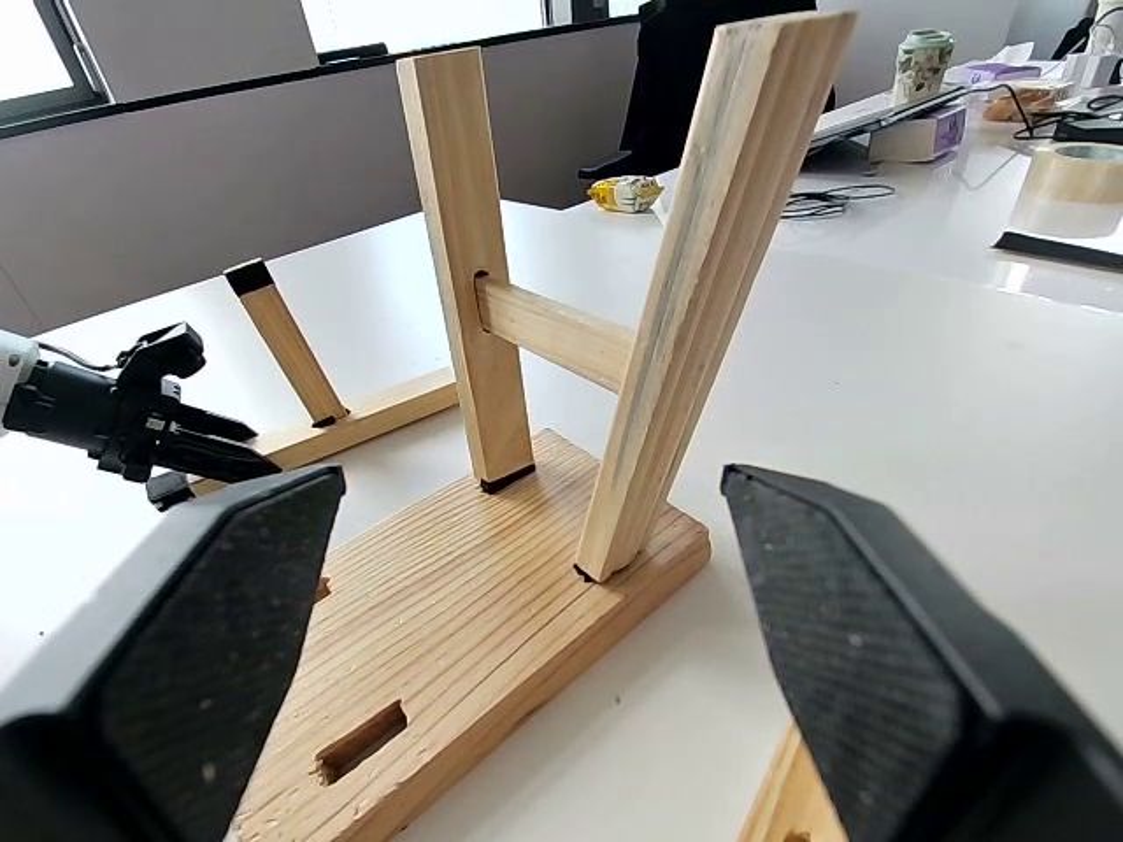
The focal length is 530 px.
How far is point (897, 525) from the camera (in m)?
0.07
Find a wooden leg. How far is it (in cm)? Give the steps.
Location: (443, 86)
Edge pixels: (438, 55), (500, 486)
Apparent size = √((500 − 438)² + (486 − 55)²) = 435 px
Physical size ≈ 20.0 cm
Distance = focal length × physical size / apparent size = 530 × 20.0 / 435 = 24.4 cm
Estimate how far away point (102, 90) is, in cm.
98.5
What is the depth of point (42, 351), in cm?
30.2
